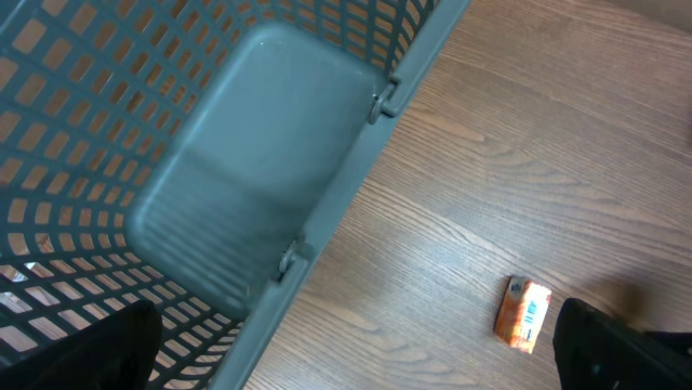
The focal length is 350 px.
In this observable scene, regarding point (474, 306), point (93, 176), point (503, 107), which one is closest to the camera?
point (93, 176)

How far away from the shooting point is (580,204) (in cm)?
44.3

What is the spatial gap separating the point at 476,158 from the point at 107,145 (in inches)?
17.31

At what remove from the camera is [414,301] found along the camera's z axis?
1.442 ft

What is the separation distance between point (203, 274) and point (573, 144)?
507mm

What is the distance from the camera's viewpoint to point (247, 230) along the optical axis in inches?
17.79

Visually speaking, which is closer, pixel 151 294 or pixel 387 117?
pixel 387 117

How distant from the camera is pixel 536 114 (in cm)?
46.4

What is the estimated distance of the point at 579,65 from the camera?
0.47 meters

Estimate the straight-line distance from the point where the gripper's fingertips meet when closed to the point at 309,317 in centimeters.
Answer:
37.3

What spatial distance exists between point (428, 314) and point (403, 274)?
0.06m

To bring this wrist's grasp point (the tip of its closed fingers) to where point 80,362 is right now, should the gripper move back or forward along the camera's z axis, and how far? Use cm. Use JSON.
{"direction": "back", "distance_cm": 2.6}

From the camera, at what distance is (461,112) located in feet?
1.55

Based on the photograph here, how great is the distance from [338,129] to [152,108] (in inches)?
8.86

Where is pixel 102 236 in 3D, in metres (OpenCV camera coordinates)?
(-0.295, 0.048, 0.418)

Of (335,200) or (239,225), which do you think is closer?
(335,200)

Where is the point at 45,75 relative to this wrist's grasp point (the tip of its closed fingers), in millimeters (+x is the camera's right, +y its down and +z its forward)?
(-249, -134, 193)

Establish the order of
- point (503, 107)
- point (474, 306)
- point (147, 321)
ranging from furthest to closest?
point (503, 107), point (474, 306), point (147, 321)

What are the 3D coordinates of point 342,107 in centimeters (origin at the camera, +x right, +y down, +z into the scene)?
(-0.8, -11.7, 46.5)

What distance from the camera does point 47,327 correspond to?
11.15 inches

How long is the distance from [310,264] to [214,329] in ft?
0.86

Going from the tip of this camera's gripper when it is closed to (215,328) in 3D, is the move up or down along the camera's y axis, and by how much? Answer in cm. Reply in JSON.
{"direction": "down", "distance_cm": 11.9}

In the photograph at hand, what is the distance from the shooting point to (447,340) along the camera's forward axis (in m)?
0.43

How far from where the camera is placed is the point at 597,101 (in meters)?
0.46

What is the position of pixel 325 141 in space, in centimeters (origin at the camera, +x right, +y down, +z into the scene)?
(-2.9, -7.2, 46.1)

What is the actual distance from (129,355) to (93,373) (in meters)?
0.01

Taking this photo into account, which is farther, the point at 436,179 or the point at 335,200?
the point at 436,179
